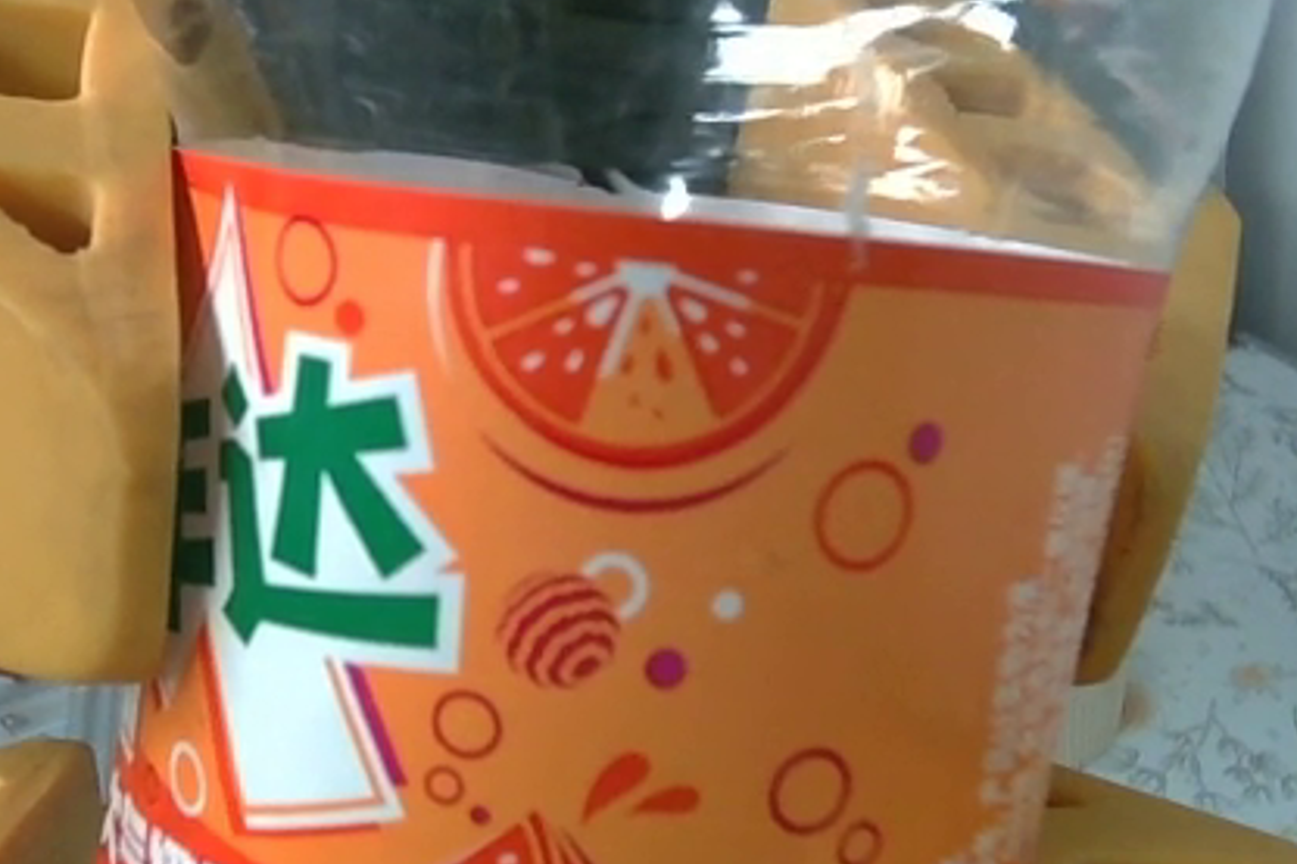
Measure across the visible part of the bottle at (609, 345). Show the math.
Real size ≈ 4.5 cm
Edges: (184, 320), (1137, 378)
Size in the image = √((1137 − 184)² + (378 − 320)²) = 955 px
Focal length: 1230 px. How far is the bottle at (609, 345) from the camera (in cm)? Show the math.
Depth = focal length × real size / size in the image = 1230 × 4.5 / 955 = 5.8 cm
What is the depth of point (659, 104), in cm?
5.6
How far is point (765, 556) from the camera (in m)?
0.052
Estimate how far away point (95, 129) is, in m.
0.061
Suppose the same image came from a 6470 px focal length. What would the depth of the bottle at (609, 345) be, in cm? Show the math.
Depth = focal length × real size / size in the image = 6470 × 4.5 / 955 = 30.5 cm
